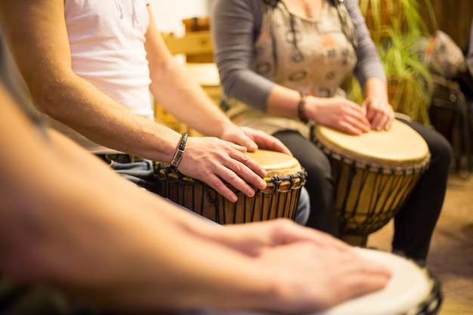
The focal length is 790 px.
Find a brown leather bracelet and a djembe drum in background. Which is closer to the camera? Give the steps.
Brown leather bracelet: pixel (301, 109), depth ≈ 204.0 cm
Djembe drum in background: pixel (245, 205), depth ≈ 162.8 cm
Depths: 162.8 < 204.0
Closer to the camera: djembe drum in background
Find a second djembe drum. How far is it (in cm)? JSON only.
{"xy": [372, 174], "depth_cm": 192.0}
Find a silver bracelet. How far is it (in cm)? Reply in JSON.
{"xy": [180, 150], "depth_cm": 157.1}
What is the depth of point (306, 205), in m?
1.86
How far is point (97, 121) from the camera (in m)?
1.52
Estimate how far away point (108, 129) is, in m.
1.53
